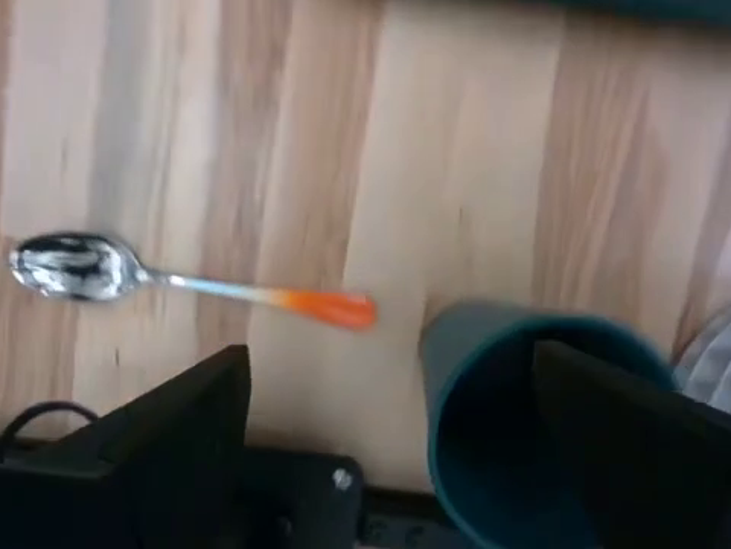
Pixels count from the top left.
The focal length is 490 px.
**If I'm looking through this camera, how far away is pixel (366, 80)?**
The distance between the lens and pixel (366, 80) is 9.6 inches.

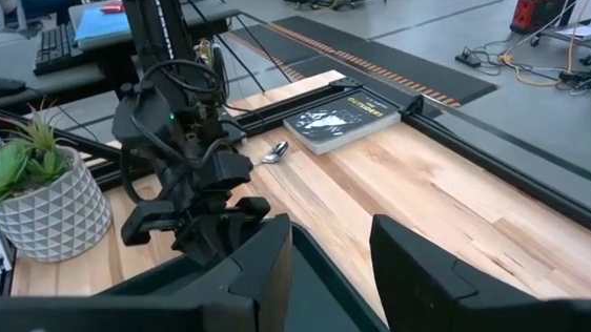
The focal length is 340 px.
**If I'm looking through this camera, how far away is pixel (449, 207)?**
The distance between the lens and pixel (449, 207) is 20.7 inches.

